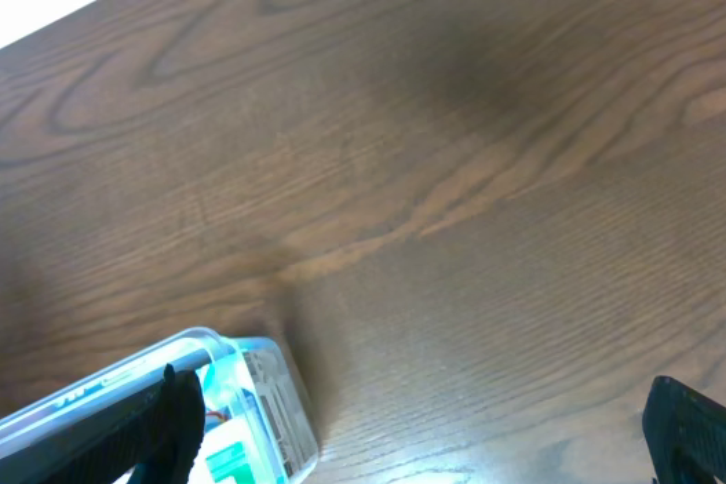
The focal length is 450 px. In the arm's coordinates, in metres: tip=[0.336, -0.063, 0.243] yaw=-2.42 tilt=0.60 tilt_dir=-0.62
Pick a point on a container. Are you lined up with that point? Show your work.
Container: at (256, 455)
Going straight down, the gripper lands at: (477, 343)
Offset right in the picture ≈ -0.141 m
Offset up in the picture ≈ -0.070 m
Picture right, in the arm's axes = (cos(yaw), sin(yaw)) = (cos(-2.42), sin(-2.42)) = (-0.751, -0.661)
Picture up, in the arm's axes = (-sin(yaw), cos(yaw)) = (0.661, -0.751)
Move = offset right × picture right + offset up × picture up = -0.141 × (-0.751, -0.661) + (-0.070) × (0.661, -0.751) = (0.060, 0.146) m
New position = tip + move = (0.336, -0.063) + (0.060, 0.146) = (0.396, 0.083) m
Distance to move = √(0.060² + 0.146²) = 0.158 m
Lined up (within 0.02 m)? 0.158 ≥ 0.02, so no
